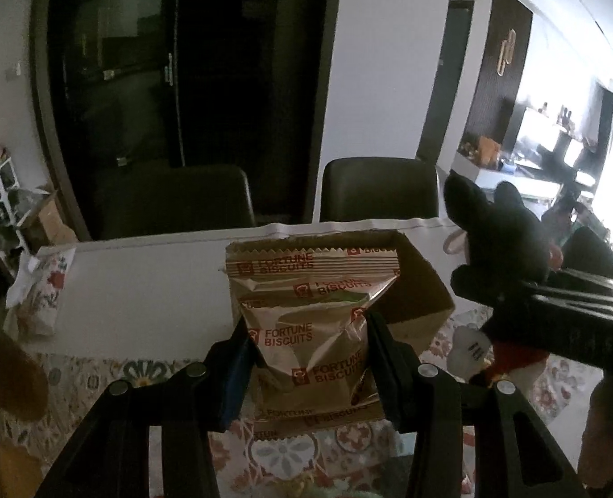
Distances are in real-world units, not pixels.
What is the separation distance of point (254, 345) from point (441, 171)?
3.157m

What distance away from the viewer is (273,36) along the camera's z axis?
1.081 metres

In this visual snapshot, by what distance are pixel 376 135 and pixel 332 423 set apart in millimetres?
1501

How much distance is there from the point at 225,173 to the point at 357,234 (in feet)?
1.119

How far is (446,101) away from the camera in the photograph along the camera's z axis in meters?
2.393

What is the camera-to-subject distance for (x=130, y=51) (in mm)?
864

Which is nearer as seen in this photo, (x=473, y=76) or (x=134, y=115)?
(x=134, y=115)

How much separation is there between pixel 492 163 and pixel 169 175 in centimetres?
276.4

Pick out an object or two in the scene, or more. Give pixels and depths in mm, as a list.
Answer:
- open cardboard box (417, 290): 338 mm
- patterned tablecloth (145, 370): 323 mm
- white sheet (145, 285): 441 mm

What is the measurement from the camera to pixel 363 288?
101mm

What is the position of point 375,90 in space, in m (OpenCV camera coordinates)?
(0.347, -0.803, 1.190)

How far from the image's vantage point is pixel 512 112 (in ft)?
6.901

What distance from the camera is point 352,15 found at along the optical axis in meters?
0.899

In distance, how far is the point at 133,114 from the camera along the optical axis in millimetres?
1095

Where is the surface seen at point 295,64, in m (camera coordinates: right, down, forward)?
(-0.062, -0.965, 1.202)

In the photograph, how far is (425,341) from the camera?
294 millimetres

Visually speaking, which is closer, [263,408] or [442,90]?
[263,408]

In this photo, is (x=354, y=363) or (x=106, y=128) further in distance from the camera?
(x=106, y=128)
